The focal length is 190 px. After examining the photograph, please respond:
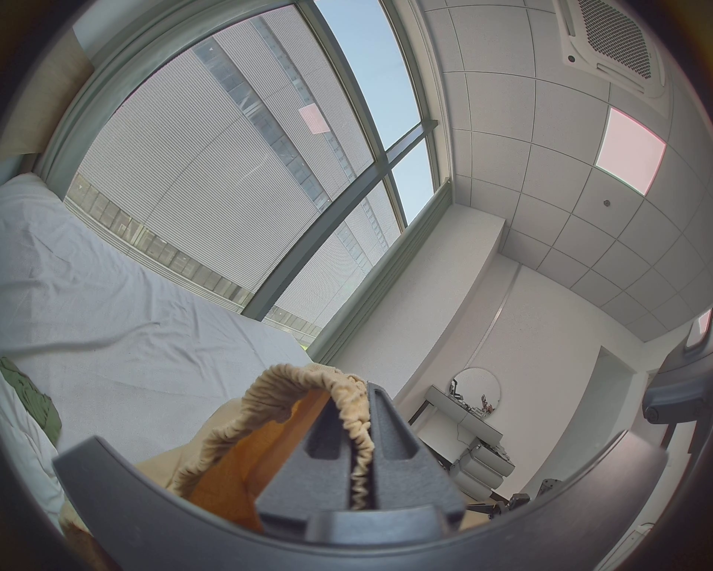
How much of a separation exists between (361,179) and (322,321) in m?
1.335

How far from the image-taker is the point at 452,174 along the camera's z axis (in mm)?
2058

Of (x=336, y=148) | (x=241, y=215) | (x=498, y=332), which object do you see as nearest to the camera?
(x=241, y=215)

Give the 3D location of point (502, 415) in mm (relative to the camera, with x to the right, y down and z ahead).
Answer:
(1811, 1599, 1722)

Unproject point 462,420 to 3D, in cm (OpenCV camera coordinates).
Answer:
(116.0, 146.6, 166.0)

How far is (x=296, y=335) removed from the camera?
5.513 ft

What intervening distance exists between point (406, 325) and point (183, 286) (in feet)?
6.331

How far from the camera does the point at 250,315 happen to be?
1.260 m

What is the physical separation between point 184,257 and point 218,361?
69.5cm

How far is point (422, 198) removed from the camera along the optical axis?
224.9 centimetres

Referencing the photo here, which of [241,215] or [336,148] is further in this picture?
[336,148]

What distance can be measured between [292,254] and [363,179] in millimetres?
840

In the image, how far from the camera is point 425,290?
2063 millimetres

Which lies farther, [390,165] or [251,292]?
[390,165]

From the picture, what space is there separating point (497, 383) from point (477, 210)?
2.273m

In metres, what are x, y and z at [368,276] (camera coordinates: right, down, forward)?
(0.123, -0.096, 1.893)

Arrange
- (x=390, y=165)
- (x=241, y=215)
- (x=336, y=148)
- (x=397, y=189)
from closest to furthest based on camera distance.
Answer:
(x=241, y=215)
(x=336, y=148)
(x=390, y=165)
(x=397, y=189)

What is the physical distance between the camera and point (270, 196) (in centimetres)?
109.5

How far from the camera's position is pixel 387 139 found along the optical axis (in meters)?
1.499

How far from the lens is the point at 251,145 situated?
853 millimetres

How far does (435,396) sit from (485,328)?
116.1 centimetres

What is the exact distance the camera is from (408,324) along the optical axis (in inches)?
77.18
